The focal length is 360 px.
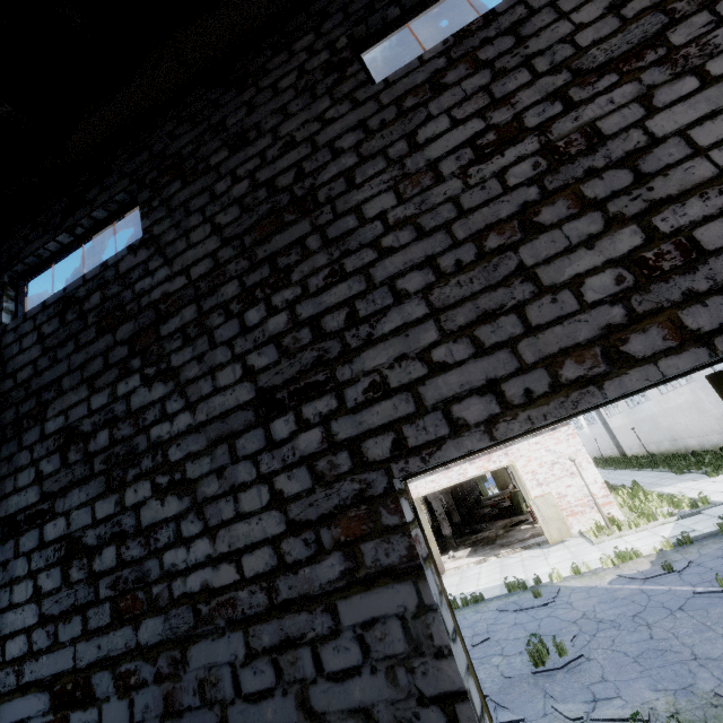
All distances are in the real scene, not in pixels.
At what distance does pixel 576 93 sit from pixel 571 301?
2.01m

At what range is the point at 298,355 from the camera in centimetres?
356

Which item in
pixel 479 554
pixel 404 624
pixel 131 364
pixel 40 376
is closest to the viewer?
pixel 404 624

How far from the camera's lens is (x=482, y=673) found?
8.43 meters

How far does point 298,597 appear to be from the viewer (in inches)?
116

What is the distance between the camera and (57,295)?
529cm

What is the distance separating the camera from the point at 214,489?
3.50 meters

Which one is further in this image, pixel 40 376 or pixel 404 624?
pixel 40 376

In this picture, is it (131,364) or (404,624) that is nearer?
(404,624)

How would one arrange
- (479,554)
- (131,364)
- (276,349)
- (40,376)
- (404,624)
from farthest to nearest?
1. (479,554)
2. (40,376)
3. (131,364)
4. (276,349)
5. (404,624)

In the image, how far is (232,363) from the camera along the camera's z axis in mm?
3826

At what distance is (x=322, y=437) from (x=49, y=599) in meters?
3.57

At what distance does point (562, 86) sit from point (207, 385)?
4499mm

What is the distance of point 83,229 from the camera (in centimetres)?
572

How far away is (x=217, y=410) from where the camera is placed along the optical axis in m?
3.73

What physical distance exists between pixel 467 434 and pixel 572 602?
36.9 ft

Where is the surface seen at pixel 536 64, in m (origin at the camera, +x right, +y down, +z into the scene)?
(1.68, -2.85, 3.48)

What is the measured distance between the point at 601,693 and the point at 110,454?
8.95 meters

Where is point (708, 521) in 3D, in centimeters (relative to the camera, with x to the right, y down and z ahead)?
(1246, 573, 1297)

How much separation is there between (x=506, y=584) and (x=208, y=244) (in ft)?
48.1

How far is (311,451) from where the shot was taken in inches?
128

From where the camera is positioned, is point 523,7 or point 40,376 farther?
point 40,376

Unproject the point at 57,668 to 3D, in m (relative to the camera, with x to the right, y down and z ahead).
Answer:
(-3.03, 3.05, 3.60)
